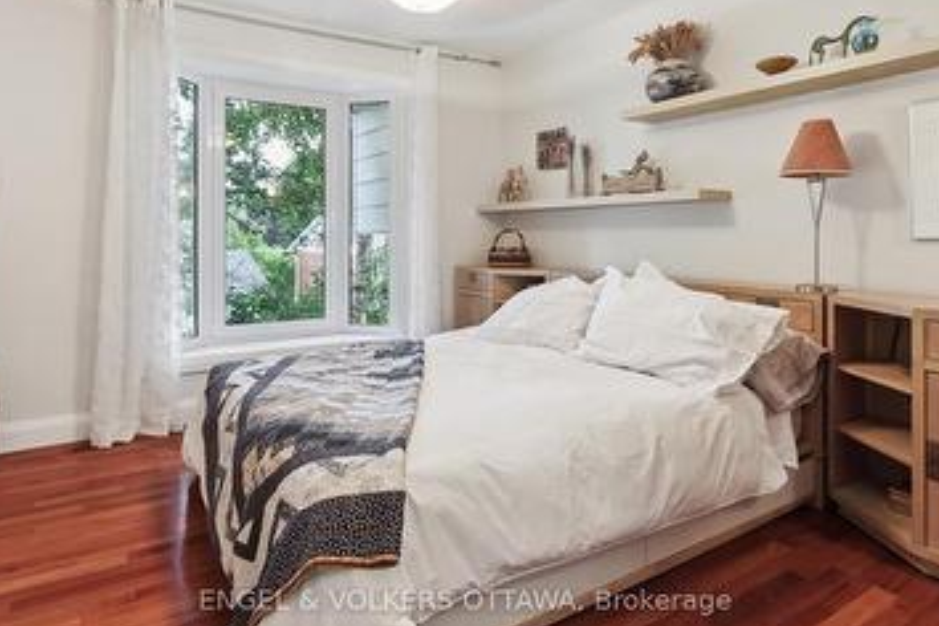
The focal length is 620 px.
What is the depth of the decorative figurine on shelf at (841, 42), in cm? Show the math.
Opposite edges: (809, 47), (880, 30)
True size ≈ 27.6 cm
Size in pixels = √((880 - 809)² + (47 - 30)²) = 73 px
Distance = focal length · true size / size in pixels = 620 · 27.6 / 73 = 234.4 cm
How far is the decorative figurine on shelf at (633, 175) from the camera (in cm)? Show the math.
Opposite edges: (601, 177), (664, 177)
True size ≈ 33.5 cm
Size in pixels = 664 - 601 = 63 px
Distance = focal length · true size / size in pixels = 620 · 33.5 / 63 = 329.7 cm
